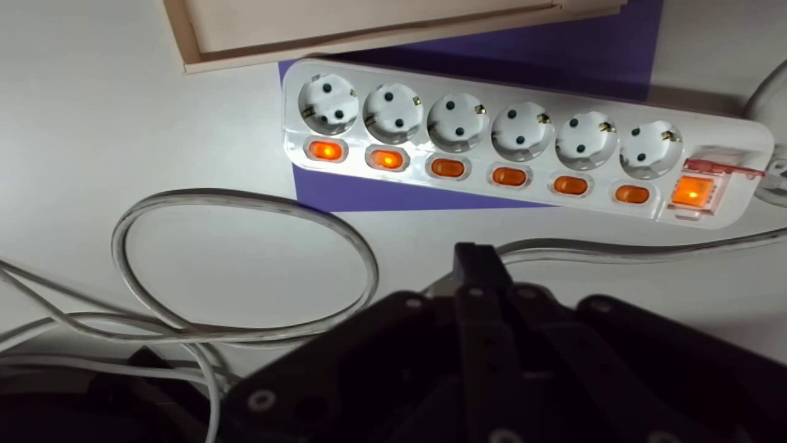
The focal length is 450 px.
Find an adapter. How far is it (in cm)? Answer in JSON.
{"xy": [528, 147], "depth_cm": 31.0}
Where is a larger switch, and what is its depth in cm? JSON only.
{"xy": [692, 191], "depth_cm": 29.9}
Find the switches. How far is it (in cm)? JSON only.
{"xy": [509, 176], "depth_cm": 30.4}
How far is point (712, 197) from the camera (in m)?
0.299
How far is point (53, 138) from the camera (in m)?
0.347
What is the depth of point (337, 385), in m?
0.092
